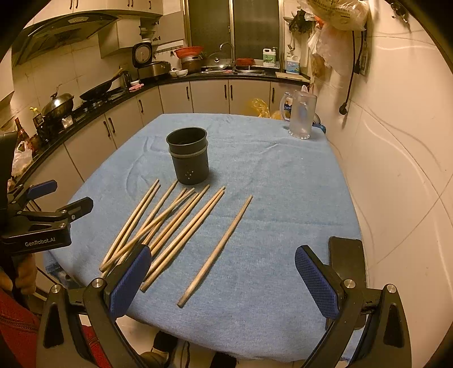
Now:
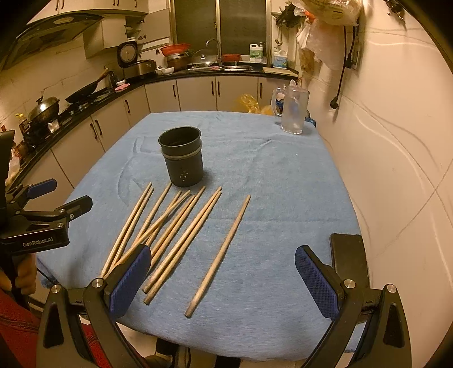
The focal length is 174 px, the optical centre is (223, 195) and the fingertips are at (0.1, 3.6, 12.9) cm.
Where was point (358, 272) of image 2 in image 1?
[357, 275]
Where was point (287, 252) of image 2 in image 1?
[286, 251]
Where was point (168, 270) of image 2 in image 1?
[166, 261]
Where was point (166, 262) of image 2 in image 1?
[165, 253]
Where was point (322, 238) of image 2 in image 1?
[321, 240]
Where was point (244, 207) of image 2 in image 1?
[245, 207]
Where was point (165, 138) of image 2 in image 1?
[173, 137]
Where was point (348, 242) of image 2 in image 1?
[347, 246]
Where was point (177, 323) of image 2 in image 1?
[168, 312]
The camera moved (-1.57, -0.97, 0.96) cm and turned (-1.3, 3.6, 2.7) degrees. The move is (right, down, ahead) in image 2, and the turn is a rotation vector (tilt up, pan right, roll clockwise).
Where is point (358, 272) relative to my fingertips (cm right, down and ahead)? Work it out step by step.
Match in image 1: (357, 275)
Lens distortion: too large to triangulate
Estimated depth ≈ 20.0 cm
Right of the camera ≈ 22.1 cm
Down from the camera ≈ 12.6 cm
From the fingertips = (right, down, depth) - fingertips = (22.1, 12.6, 20.0) - (0.1, 3.6, 12.9) = (22.0, 9.0, 7.1) cm
Between the fingers? no
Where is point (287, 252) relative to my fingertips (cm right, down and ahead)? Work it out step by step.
Match in image 1: (286, 251)
Lens distortion: too large to triangulate
Estimated depth ≈ 24.9 cm
Right of the camera ≈ 10.1 cm
Down from the camera ≈ 8.8 cm
From the fingertips = (right, down, depth) - fingertips = (10.1, 8.8, 24.9) - (0.1, 3.6, 12.9) = (10.0, 5.2, 12.0) cm
Between the fingers? no
